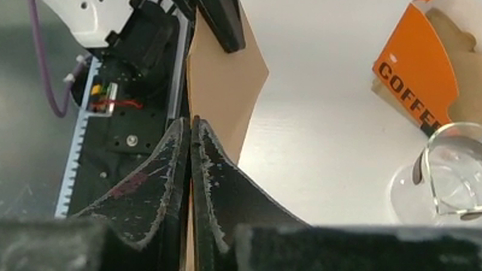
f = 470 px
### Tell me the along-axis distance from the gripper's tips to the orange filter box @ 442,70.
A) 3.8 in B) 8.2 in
B

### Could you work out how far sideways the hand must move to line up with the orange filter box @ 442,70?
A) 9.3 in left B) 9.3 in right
B

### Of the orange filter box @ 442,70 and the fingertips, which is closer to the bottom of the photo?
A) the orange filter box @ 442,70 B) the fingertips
B

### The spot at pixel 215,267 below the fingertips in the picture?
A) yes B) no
A

